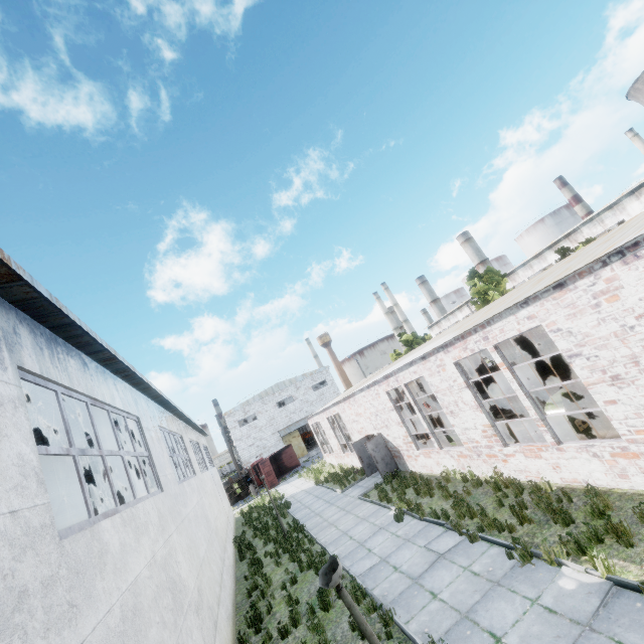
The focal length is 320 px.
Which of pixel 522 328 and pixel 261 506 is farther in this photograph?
pixel 261 506

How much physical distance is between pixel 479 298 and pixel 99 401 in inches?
1174

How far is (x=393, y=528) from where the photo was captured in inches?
463

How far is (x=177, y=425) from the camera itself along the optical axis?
16.0m

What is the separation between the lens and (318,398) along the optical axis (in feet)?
176

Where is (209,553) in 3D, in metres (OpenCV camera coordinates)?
(-3.90, 8.06, 11.20)

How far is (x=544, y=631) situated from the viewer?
5.40m

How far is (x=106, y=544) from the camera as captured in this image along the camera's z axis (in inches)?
171

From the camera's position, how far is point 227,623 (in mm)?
9742

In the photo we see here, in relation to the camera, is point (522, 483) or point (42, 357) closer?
point (42, 357)

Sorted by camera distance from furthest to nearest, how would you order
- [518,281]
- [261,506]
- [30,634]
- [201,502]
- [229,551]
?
[518,281]
[261,506]
[229,551]
[201,502]
[30,634]

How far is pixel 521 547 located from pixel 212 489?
59.9 ft

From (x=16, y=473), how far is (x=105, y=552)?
1.89 m

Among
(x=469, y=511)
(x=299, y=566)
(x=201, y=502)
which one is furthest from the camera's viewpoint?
(x=201, y=502)

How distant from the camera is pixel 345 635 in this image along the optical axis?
25.2 ft

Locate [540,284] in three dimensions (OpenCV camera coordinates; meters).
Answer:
(5.98, -1.03, 8.80)

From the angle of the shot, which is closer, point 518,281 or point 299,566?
point 299,566

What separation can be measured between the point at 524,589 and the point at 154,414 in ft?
36.8

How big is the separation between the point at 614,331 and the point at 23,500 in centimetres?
990

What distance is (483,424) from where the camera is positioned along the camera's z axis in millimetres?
11156

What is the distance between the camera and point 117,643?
372 centimetres

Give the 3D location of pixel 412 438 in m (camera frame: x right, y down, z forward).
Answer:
(4.47, 5.76, 15.97)

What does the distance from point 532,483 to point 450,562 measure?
3847mm
